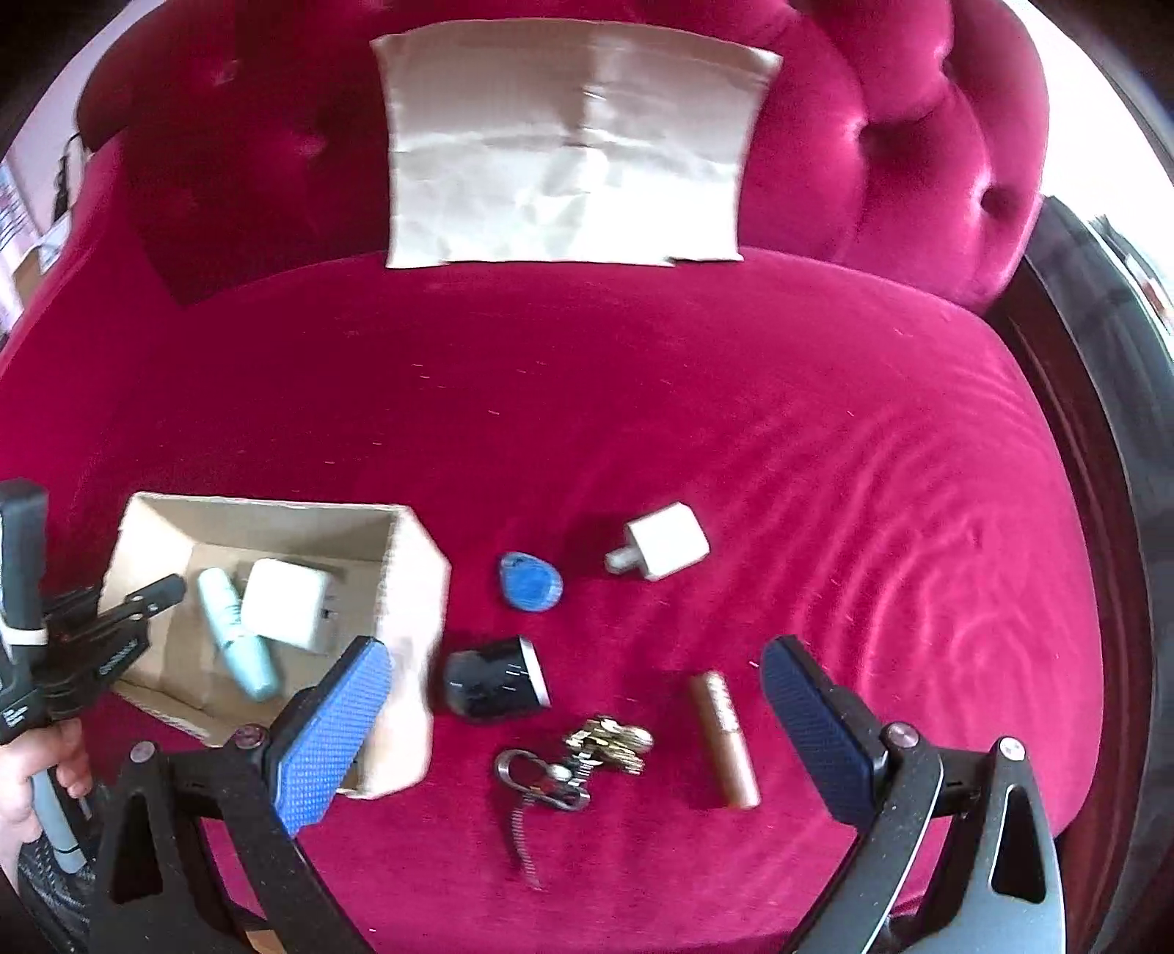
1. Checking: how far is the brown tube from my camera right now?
It's about 18.3 cm away.
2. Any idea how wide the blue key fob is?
3.2 cm
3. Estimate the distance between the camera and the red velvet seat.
Roughly 25.8 cm from the viewpoint.
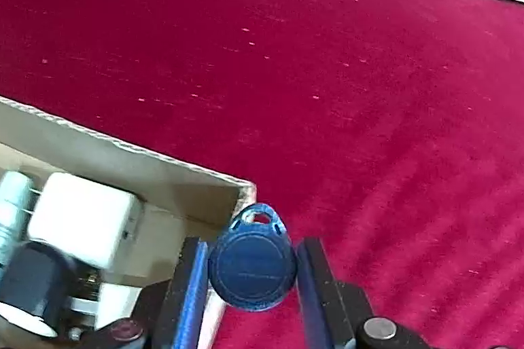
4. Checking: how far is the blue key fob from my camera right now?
It's about 11.0 cm away.
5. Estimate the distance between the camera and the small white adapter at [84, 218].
Roughly 19.4 cm from the viewpoint.
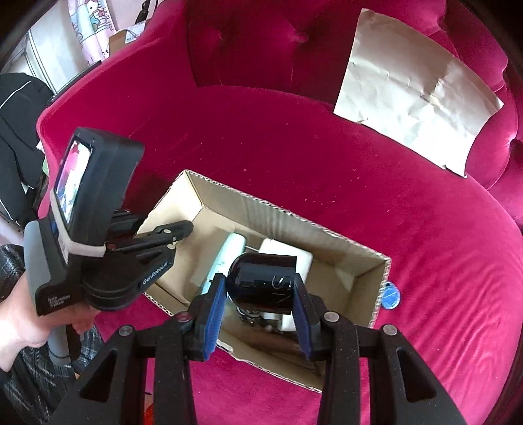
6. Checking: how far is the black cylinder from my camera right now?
It's about 10.8 cm away.
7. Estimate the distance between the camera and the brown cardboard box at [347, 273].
Roughly 19.2 cm from the viewpoint.
